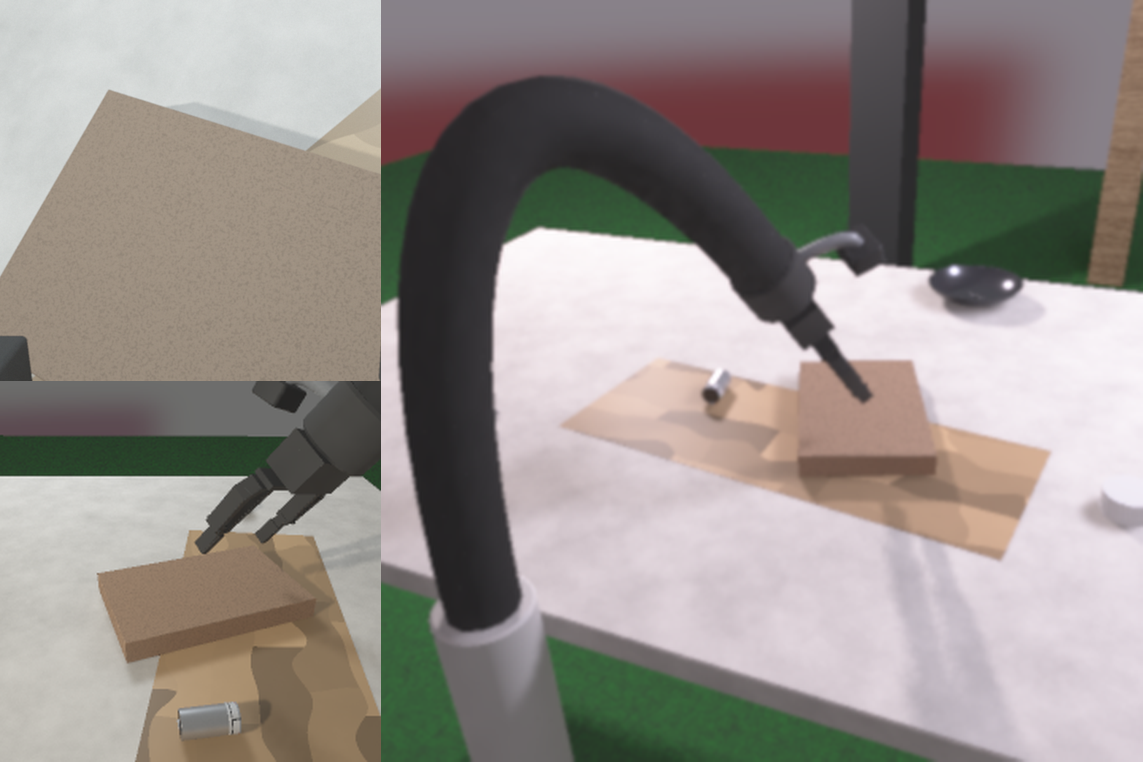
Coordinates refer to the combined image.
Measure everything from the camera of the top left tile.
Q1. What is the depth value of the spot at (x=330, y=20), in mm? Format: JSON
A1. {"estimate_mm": 275}

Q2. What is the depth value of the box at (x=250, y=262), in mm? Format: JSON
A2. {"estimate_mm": 211}

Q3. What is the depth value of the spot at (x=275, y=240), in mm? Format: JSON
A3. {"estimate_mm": 210}

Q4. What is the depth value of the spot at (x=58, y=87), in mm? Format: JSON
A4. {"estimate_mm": 329}

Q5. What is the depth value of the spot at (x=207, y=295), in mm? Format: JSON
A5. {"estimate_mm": 212}

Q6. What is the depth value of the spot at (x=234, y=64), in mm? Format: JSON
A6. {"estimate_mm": 287}

